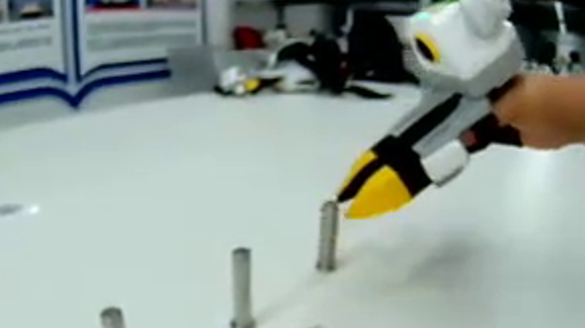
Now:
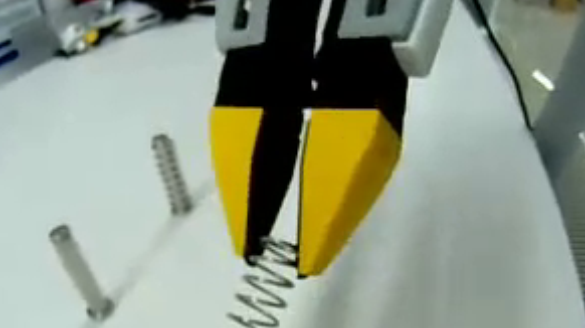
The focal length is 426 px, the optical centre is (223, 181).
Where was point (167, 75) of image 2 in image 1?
[322, 144]
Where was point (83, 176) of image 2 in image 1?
[238, 210]
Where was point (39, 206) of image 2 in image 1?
[193, 223]
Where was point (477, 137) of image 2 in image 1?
[578, 276]
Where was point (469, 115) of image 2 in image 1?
[576, 255]
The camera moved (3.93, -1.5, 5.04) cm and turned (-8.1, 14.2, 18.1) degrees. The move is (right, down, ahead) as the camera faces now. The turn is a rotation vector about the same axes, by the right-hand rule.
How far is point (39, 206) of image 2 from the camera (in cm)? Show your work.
Match in image 1: (193, 223)
Lens distortion: too large to triangulate
Depth ≈ 36.5 cm
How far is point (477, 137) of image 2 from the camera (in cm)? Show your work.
Match in image 1: (578, 276)
Lens distortion: too large to triangulate
Depth ≈ 30.2 cm
